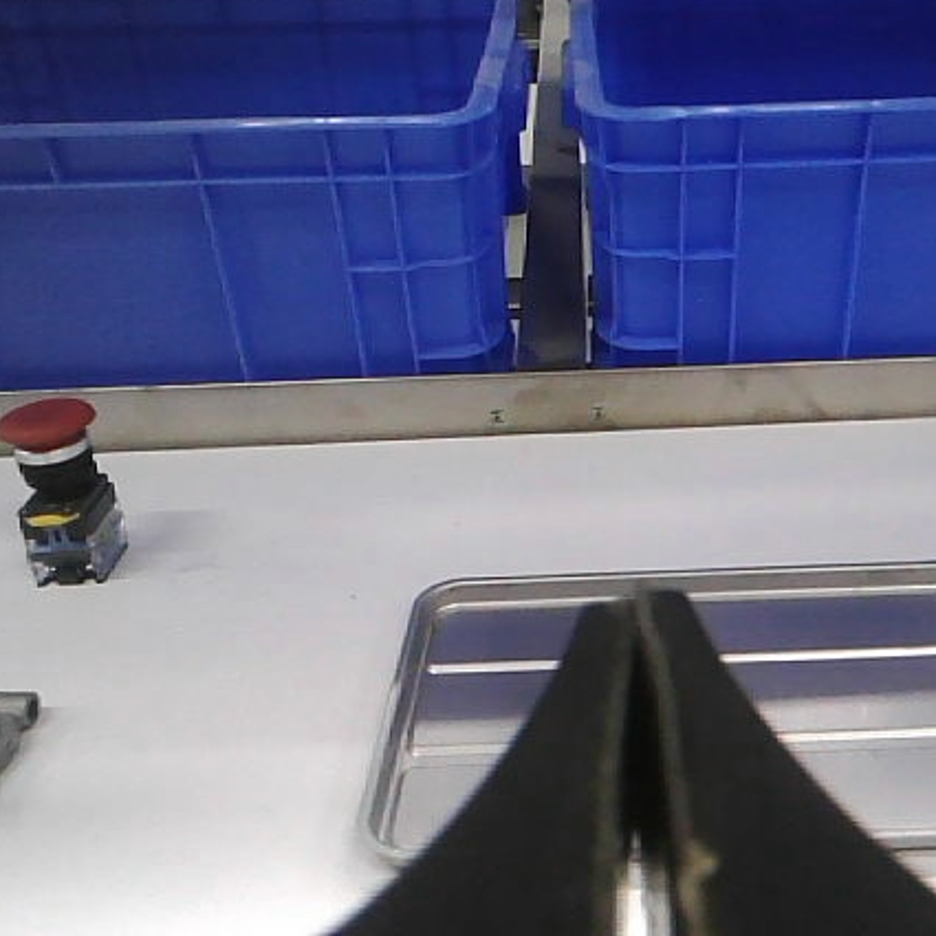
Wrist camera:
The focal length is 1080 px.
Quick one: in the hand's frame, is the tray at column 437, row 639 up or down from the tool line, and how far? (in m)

Down by 0.179 m

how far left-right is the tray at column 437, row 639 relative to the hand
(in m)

Left by 0.077 m

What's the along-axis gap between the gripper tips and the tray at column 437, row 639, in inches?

Approximately 10.8 in

